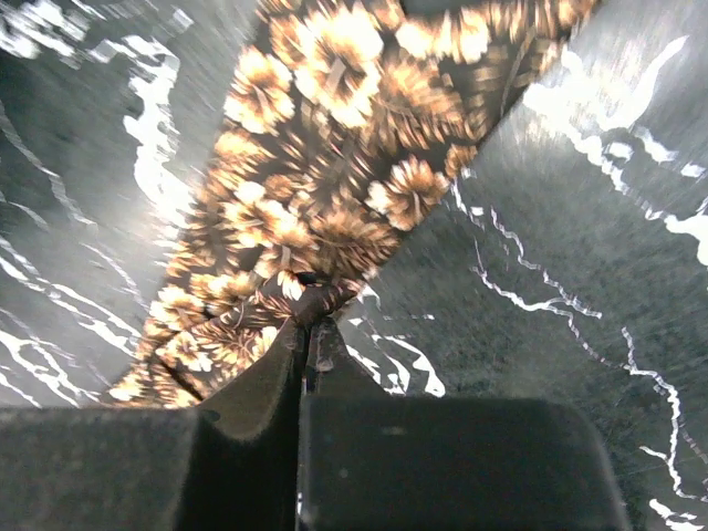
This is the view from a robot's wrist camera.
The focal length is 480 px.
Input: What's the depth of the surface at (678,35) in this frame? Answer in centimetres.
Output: 12.3
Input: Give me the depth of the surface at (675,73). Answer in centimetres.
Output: 12.7
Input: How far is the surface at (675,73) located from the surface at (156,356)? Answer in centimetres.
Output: 22.5
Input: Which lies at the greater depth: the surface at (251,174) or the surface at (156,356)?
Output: surface at (156,356)
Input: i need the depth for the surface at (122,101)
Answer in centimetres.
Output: 16.4
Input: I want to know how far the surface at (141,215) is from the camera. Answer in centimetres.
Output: 18.7
